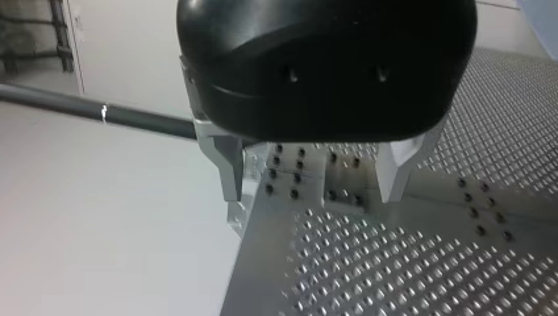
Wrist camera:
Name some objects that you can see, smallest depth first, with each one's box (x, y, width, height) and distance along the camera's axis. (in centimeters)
- small metal plate: [322, 153, 50, 62]; 47.4 cm
- black metal pole: [0, 84, 196, 56]; 60.4 cm
- black metal pole: [49, 0, 25, 72]; 187.1 cm
- black metal pole: [0, 13, 67, 15]; 189.8 cm
- black metal pole: [0, 49, 72, 10]; 197.6 cm

